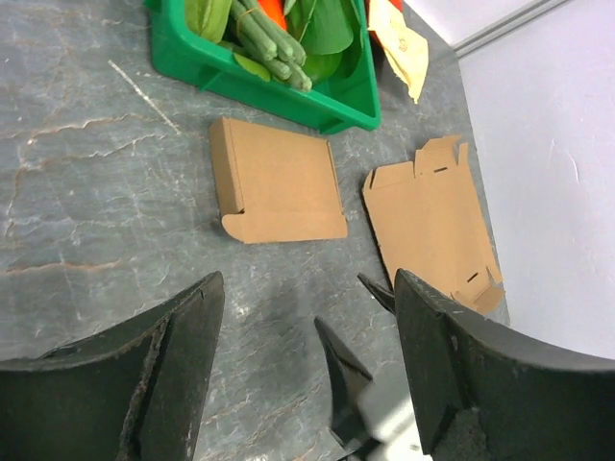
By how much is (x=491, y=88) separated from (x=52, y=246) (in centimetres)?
91.2

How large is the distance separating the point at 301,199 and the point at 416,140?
13.69 inches

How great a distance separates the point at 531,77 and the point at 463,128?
7.17 inches

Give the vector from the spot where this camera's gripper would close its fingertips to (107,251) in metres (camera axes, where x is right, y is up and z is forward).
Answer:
(-0.134, 0.006, 0.098)

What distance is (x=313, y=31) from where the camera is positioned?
364mm

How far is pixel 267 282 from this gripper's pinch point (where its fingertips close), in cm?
19.3

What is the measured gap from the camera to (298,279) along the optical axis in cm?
36.4

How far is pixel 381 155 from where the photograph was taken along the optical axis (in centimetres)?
52.6

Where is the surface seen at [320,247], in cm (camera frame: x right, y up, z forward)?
(0.7, -1.7, 39.6)

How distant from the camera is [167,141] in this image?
0.295m

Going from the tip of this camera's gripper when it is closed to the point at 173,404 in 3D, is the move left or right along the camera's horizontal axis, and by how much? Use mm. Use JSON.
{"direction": "left", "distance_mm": 33}

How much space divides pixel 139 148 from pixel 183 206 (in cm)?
5.2

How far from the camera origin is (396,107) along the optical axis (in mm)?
593

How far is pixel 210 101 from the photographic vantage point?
33.3 centimetres

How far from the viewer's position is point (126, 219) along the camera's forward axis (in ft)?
0.852

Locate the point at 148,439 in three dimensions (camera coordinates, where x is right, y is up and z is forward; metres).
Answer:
(-0.036, -0.045, 0.080)

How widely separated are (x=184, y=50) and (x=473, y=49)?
0.842 meters

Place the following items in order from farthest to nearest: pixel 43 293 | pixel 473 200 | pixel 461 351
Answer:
pixel 473 200 > pixel 43 293 > pixel 461 351

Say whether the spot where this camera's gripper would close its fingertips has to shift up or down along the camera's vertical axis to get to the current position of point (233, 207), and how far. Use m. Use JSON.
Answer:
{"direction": "up", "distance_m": 0.038}

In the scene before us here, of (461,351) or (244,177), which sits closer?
(461,351)

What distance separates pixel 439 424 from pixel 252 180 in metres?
0.249

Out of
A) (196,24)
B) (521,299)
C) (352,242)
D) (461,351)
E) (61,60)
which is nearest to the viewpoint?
(461,351)

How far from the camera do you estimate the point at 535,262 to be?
0.770m

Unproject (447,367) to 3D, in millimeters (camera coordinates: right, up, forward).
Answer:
(32, -33, 90)

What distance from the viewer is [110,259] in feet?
0.809

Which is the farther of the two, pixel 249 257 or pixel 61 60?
pixel 249 257

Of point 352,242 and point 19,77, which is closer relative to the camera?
point 19,77
